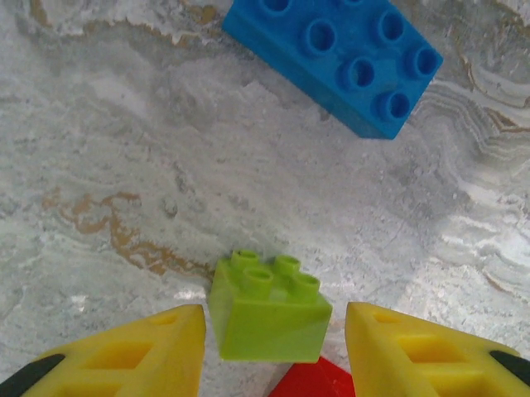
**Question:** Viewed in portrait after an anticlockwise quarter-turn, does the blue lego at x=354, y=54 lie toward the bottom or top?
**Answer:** top

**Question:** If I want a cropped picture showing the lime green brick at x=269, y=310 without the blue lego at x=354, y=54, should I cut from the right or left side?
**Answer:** right

